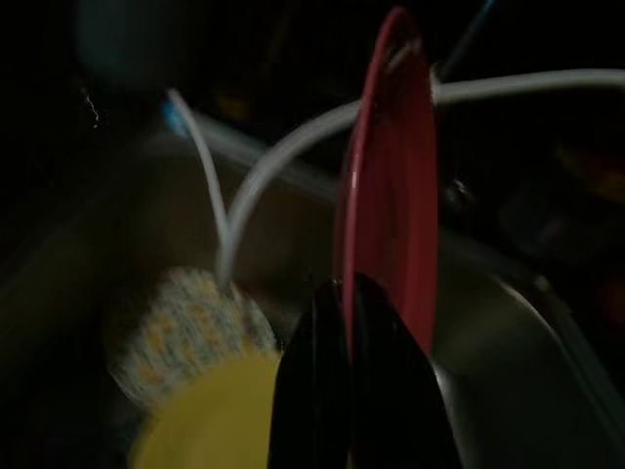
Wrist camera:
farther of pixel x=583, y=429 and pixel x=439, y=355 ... pixel x=439, y=355
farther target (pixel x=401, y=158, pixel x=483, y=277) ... pixel x=483, y=277
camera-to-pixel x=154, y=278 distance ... 46.8 cm
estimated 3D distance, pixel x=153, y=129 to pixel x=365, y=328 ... 37.3 cm
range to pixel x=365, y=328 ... 8.0 cm
